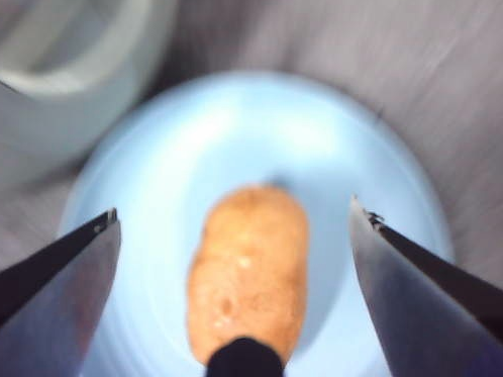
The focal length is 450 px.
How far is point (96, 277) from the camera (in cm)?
11.0
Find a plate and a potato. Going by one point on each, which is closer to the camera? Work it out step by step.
Plate: at (219, 133), depth ≈ 26.8 cm
Potato: at (247, 276), depth ≈ 19.9 cm
Comparison: 19.9 < 26.8
Closer to the camera: potato
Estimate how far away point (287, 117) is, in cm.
26.1
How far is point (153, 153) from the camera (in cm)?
26.3
